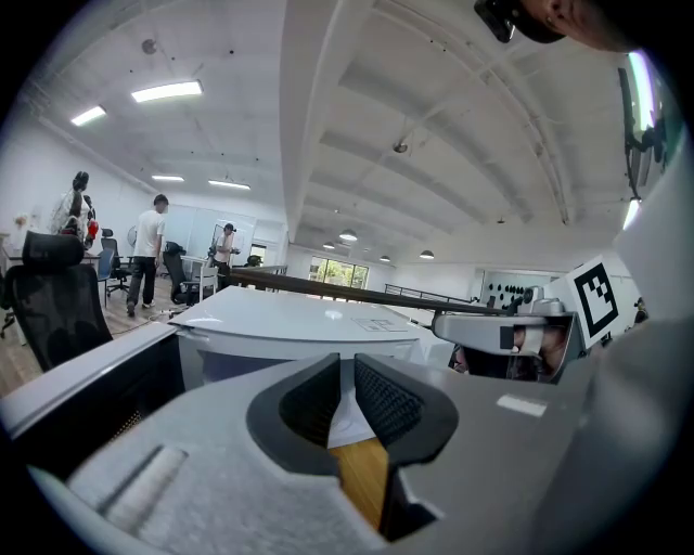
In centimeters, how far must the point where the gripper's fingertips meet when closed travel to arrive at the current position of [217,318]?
19.8

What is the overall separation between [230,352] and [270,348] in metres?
0.051

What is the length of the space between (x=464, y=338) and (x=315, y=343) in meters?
0.180

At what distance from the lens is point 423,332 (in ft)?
1.019

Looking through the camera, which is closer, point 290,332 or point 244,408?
point 244,408

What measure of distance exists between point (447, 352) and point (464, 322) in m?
0.171

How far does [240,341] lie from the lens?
0.556 ft

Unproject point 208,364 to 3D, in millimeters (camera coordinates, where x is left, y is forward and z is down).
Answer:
(170, 153, 109)

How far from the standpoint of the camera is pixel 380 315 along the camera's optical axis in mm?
392

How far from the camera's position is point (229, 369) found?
0.164 meters

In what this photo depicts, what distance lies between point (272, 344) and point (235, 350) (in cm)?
4.7

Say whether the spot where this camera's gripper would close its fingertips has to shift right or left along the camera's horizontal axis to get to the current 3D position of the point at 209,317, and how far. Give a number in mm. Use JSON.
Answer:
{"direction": "left", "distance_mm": 192}

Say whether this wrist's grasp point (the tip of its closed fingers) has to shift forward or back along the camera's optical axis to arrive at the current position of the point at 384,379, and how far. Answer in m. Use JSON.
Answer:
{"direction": "back", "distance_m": 0.036}

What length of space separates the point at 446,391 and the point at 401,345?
23.5 centimetres

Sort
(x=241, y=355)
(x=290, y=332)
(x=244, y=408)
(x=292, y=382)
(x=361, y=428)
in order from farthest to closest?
(x=361, y=428), (x=290, y=332), (x=241, y=355), (x=292, y=382), (x=244, y=408)

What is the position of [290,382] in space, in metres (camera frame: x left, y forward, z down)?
(0.025, 0.065, 0.048)

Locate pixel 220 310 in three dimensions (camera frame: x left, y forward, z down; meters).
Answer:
(0.194, 0.214, 0.052)

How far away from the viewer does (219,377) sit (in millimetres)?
159

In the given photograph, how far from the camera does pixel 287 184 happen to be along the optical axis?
2.078m

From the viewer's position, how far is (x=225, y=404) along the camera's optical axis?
43 millimetres

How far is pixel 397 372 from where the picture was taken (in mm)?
73

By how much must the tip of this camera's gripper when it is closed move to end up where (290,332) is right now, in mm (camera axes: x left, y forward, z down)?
(85, 101, 23)

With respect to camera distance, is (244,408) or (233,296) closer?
(244,408)

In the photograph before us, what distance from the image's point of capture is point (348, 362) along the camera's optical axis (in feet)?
0.772

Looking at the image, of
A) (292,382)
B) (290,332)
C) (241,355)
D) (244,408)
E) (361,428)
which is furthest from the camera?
(361,428)

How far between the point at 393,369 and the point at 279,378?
2.20 inches
